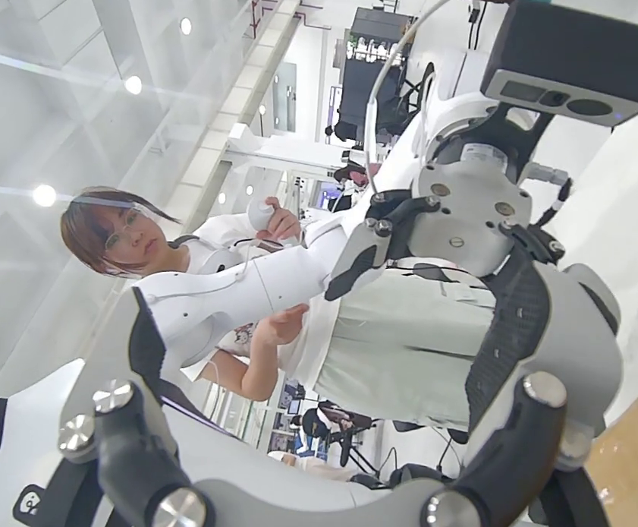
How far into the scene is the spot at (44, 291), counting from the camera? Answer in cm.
Its depth is about 363.5 centimeters.
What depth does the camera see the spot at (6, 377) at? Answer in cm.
The camera is 325.5 centimeters from the spot at (6, 377).
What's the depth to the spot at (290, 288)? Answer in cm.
53.3 centimeters.
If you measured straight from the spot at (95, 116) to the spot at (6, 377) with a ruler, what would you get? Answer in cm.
269.8 centimeters or so.
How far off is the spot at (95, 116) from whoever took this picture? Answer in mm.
Maybe 3824 millimeters.
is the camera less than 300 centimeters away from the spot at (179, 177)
nope
